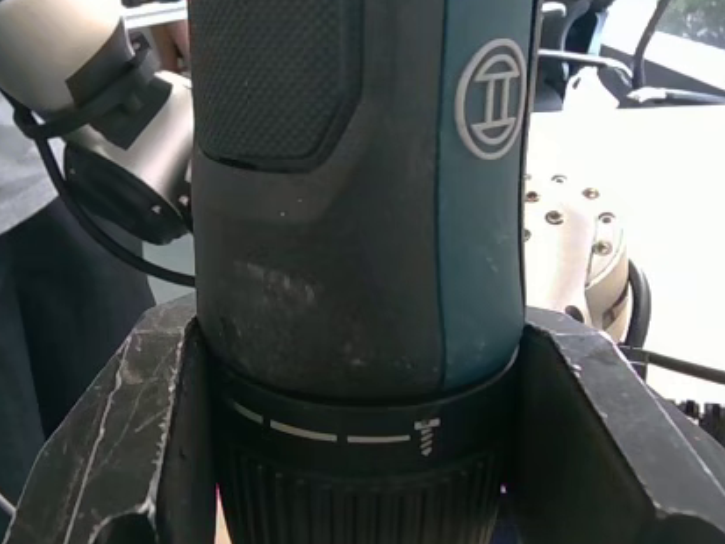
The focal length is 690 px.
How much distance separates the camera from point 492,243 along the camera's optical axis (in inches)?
2.78

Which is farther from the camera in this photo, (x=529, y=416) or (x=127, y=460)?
(x=529, y=416)

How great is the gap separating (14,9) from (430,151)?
0.758 ft

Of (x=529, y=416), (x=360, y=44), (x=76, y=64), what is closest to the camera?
(x=360, y=44)

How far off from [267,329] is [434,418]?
0.020 meters

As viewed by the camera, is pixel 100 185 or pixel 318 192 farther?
pixel 100 185

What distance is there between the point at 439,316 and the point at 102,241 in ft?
0.931

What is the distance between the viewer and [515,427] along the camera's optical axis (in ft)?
0.280

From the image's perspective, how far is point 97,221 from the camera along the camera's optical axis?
0.348 m

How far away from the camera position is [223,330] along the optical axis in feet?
0.246

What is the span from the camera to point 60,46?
0.252 m

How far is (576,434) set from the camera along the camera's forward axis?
7.1cm

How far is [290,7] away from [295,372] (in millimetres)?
36

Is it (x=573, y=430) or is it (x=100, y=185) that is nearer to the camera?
(x=573, y=430)

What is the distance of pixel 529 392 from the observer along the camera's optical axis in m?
0.082

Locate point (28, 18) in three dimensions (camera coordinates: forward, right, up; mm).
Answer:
(239, -124, 94)

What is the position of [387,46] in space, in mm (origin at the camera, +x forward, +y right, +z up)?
(61, 2, 20)

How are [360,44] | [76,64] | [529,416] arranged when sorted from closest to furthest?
[360,44], [529,416], [76,64]

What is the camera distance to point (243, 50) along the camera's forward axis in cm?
6.4

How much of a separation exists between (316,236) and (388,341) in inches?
0.51

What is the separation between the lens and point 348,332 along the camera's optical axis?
0.226 ft

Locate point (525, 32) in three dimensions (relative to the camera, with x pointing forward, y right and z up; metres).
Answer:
(0.066, 0.016, 0.023)

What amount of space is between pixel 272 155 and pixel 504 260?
0.026 m
